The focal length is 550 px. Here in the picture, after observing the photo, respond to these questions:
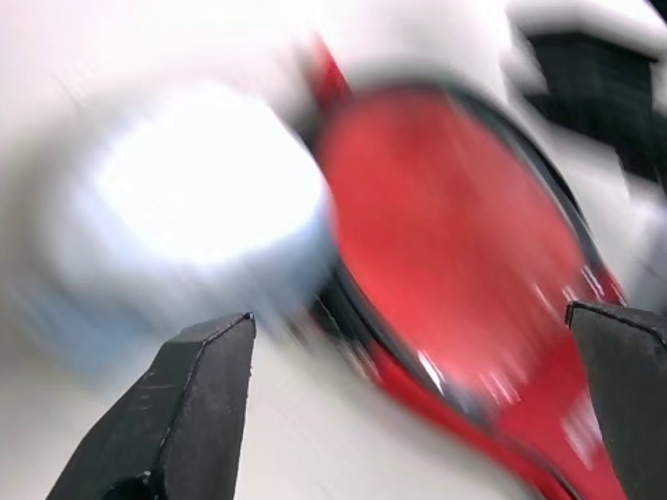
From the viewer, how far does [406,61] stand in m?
0.33

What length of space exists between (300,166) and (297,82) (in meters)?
0.12

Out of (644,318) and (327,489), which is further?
(327,489)

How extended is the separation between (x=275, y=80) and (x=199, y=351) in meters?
0.21

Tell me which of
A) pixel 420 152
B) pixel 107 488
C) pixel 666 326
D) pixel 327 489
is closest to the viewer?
pixel 107 488

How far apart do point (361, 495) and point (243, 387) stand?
13.7cm

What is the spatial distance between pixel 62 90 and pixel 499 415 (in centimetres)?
22.6

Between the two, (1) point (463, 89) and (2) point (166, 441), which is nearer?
(2) point (166, 441)

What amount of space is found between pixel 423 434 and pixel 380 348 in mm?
47

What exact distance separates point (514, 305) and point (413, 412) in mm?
82

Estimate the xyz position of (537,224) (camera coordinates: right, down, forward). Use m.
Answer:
(0.116, -0.014, 0.303)

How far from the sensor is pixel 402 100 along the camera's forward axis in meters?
0.28

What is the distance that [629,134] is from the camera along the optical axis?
208 mm

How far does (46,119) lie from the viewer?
0.671ft

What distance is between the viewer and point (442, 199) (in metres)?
0.28

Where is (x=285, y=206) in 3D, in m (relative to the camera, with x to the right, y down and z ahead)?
(-0.014, -0.013, 0.160)

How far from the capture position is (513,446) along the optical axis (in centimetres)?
23.1

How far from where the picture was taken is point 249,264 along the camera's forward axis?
15.2 cm

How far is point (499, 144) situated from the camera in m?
0.31

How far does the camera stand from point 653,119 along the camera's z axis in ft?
0.66

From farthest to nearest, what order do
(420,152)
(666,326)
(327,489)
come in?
(420,152) > (327,489) > (666,326)

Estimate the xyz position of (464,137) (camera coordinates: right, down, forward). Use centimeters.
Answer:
(7.3, -6.2, 29.9)

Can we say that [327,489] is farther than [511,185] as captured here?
No
